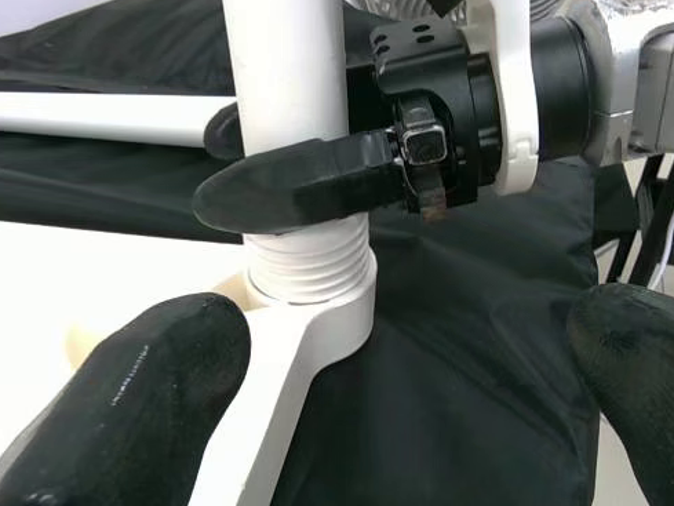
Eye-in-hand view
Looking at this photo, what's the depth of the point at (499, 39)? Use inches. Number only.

6.1

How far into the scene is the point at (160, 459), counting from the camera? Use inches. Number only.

2.7

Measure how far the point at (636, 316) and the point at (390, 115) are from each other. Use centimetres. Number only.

12.4

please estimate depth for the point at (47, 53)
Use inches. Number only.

24.6

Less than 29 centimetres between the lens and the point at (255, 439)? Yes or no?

Yes.

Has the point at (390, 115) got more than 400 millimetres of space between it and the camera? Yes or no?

No.

